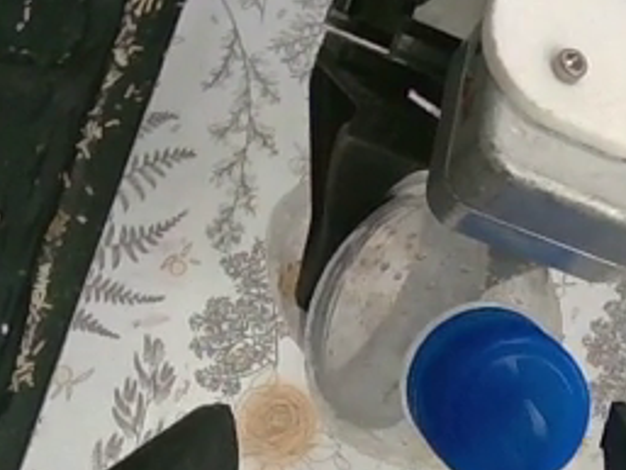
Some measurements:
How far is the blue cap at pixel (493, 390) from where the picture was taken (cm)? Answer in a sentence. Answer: From the viewpoint of this photo, the blue cap at pixel (493, 390) is 16.5 cm away.
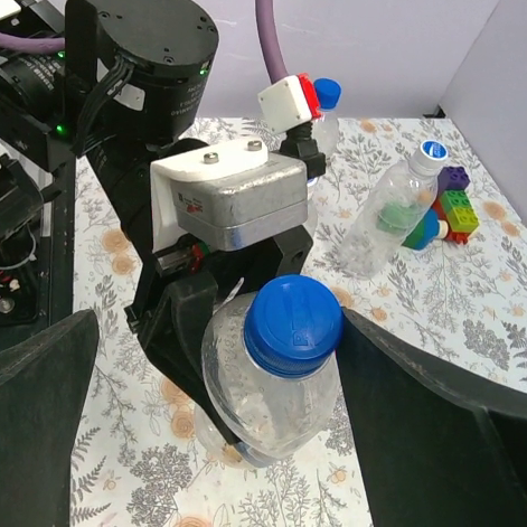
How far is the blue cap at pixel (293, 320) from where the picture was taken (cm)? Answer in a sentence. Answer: From the viewpoint of this photo, the blue cap at pixel (293, 320) is 13.5 cm away.
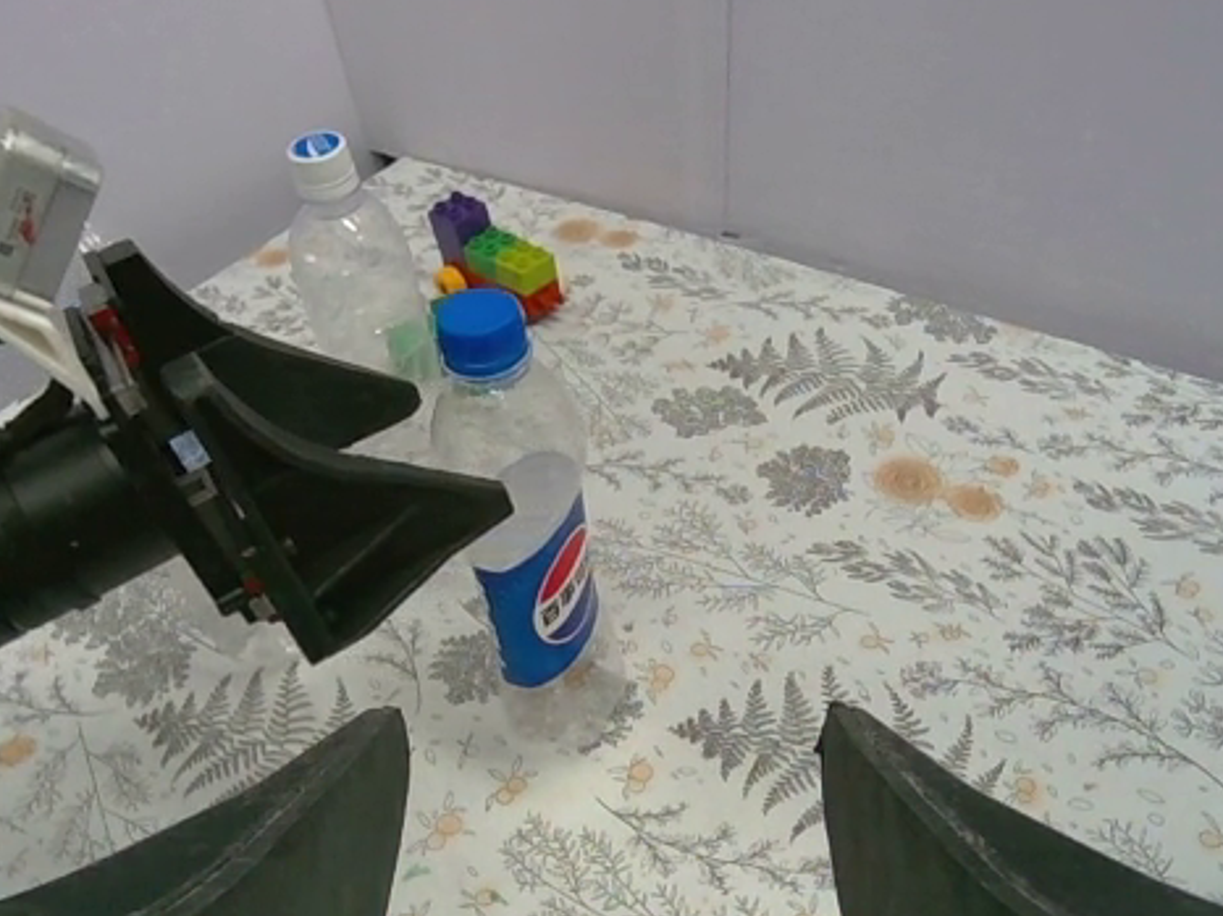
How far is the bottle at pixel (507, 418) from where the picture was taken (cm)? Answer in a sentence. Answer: From the viewpoint of this photo, the bottle at pixel (507, 418) is 36.6 cm away.
